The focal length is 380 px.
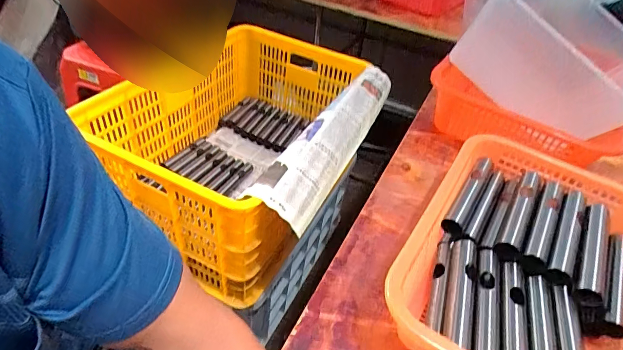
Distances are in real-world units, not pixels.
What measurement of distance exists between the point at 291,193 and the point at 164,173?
0.205 metres

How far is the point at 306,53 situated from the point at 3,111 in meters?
0.905

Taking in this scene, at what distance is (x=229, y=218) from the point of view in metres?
0.603

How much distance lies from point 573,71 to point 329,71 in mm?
629

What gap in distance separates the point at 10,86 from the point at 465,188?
0.465 meters

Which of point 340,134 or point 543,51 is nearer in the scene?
point 340,134

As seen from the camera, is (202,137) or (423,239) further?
(202,137)

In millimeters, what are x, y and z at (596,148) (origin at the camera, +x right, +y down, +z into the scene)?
(406, -38, 542)

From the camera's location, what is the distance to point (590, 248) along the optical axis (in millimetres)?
430

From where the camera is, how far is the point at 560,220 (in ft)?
1.490

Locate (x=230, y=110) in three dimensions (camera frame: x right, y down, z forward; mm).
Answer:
(-237, -189, 1116)

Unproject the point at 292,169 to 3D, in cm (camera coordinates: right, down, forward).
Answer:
(-3.3, -0.9, 65.0)

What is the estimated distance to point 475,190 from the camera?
49.5 centimetres

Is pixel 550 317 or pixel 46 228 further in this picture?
pixel 550 317

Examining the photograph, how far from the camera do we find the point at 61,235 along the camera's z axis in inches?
9.63

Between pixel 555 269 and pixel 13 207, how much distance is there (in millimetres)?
476

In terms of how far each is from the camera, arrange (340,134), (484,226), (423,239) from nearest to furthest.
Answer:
(423,239), (484,226), (340,134)

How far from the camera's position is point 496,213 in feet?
1.583

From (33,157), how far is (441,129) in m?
0.605

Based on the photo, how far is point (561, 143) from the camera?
0.546 meters

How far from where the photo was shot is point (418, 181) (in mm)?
584

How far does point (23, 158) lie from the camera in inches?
8.30

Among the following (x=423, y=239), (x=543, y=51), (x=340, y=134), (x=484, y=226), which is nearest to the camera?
(x=423, y=239)
